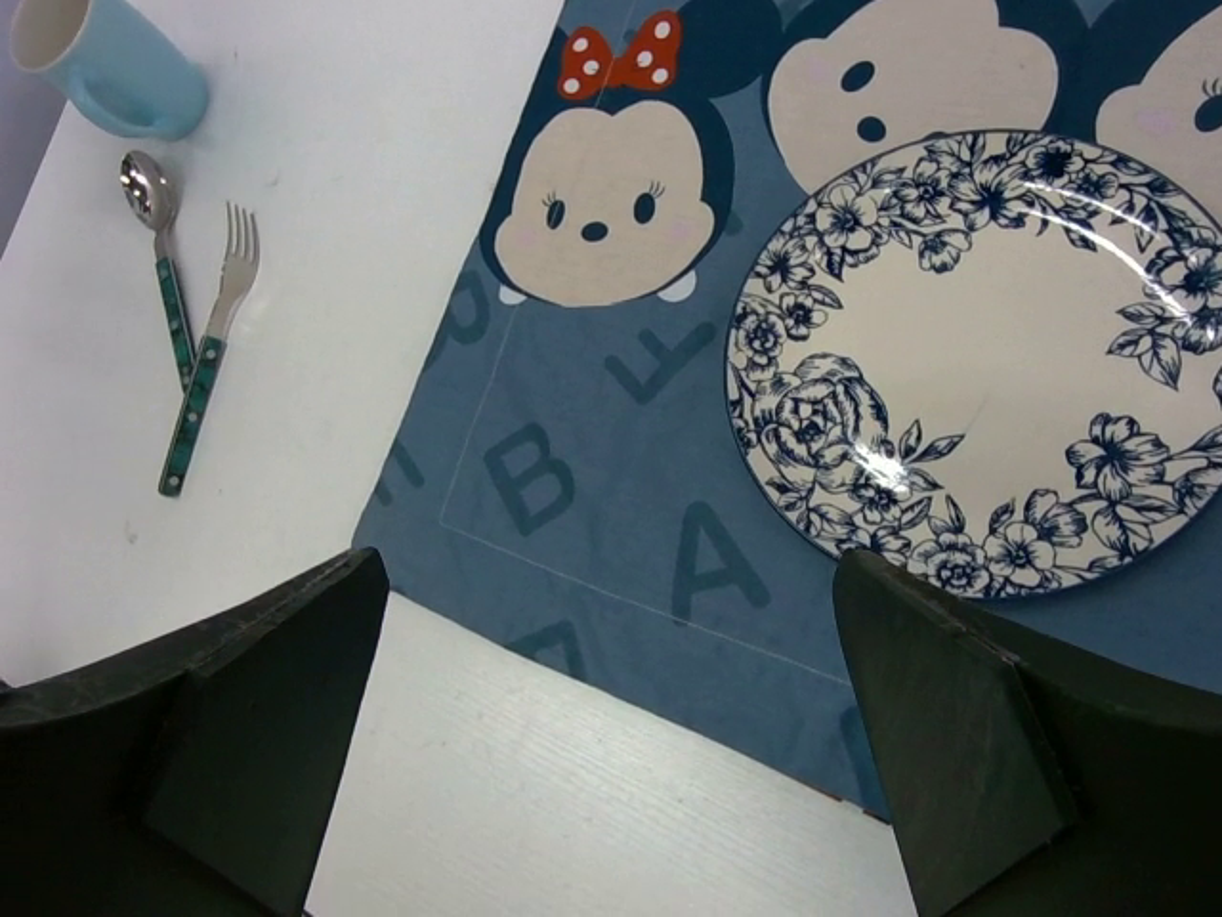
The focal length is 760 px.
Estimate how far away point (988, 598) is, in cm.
31.0
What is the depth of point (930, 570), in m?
0.325
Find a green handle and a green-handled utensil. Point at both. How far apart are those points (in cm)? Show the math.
Green handle: pixel (197, 396), depth ≈ 52.2 cm
Green-handled utensil: pixel (239, 268), depth ≈ 53.8 cm
Gap across the image ≈ 9.6 cm
Depth gap = 53.8 − 52.2 = 1.6 cm
Straight-line distance = √(gap across the image² + depth gap²) = √(9.6² + 1.6²) = 9.7 cm
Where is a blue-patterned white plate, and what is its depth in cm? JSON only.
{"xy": [974, 381], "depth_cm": 34.1}
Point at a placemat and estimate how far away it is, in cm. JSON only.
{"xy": [566, 505], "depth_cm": 40.9}
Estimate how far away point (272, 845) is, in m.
0.101
